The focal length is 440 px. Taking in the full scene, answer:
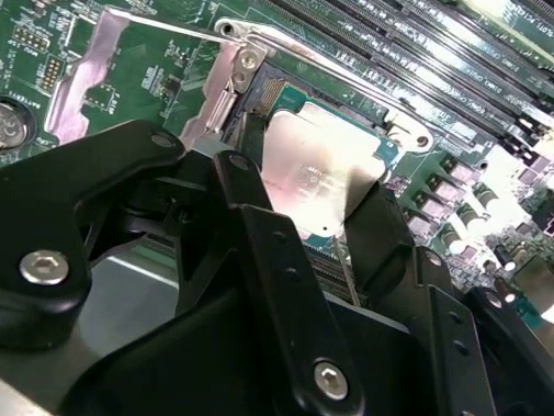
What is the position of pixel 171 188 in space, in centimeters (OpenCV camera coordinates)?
(-2.5, -0.5, 10.2)

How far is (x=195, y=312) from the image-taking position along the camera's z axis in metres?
0.072

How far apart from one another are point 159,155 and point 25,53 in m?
0.113

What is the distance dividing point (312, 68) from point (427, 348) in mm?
120

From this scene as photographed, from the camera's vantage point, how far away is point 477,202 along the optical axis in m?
0.203

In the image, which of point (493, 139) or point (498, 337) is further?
point (493, 139)

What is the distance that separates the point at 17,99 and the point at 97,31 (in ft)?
0.290

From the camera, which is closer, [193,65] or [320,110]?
[320,110]

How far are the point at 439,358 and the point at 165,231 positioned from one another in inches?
2.61

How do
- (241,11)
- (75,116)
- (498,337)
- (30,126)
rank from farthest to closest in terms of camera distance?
(30,126), (241,11), (75,116), (498,337)

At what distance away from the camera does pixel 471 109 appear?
0.586 ft

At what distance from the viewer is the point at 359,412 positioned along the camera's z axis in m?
0.061

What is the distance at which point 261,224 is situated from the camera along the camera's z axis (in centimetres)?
8.8

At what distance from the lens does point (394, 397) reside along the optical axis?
0.075m

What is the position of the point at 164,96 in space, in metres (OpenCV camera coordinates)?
(-0.047, -0.046, 0.179)

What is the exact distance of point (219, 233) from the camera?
0.095 meters

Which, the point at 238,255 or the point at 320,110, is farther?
the point at 320,110

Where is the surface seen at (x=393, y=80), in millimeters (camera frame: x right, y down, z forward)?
(47, -51, 173)

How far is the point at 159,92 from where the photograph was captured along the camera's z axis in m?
0.178

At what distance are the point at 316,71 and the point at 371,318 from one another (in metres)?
0.111

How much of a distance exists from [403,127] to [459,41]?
0.129 ft

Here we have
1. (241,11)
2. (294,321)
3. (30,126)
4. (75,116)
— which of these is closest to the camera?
(294,321)

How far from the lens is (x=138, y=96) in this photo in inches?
7.04
